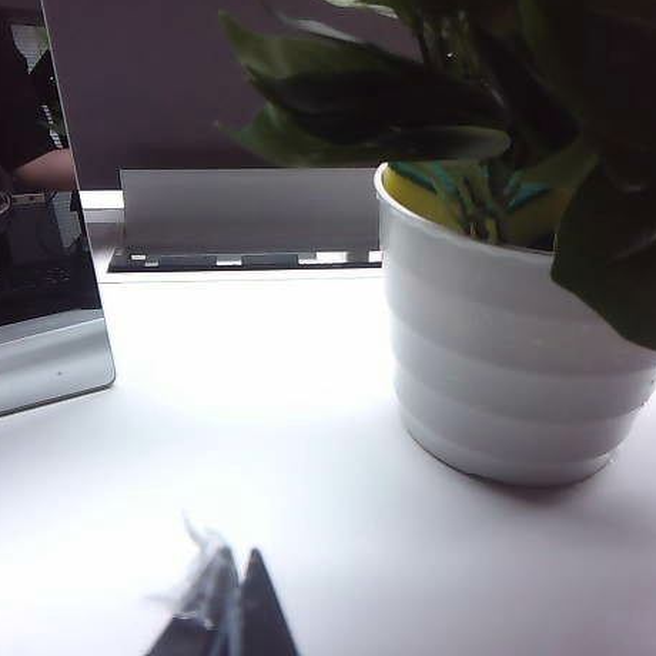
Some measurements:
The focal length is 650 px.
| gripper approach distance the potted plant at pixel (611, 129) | 9 centimetres |
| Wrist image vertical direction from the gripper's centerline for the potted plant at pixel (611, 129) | up |
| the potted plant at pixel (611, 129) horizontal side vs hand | right |
